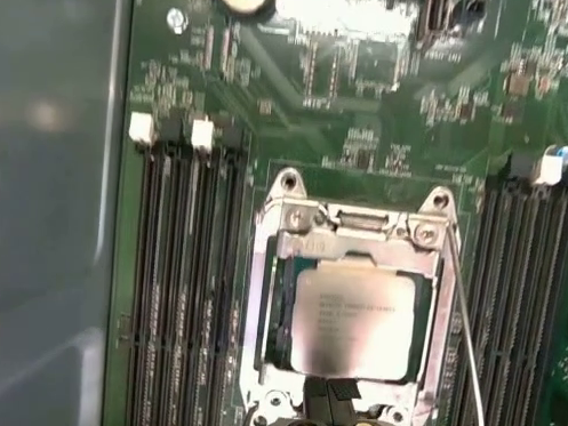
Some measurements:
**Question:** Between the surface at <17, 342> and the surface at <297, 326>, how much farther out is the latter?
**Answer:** 39 mm.

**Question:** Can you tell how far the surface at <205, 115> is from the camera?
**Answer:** 168 mm.

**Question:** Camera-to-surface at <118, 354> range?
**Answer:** 177 mm.

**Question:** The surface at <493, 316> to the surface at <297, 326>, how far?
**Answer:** 74 mm.

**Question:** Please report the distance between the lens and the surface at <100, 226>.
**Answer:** 167 mm.

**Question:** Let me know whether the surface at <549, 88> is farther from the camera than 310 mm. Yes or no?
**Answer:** No.

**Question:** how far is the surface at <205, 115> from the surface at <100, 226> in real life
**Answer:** 56 mm.

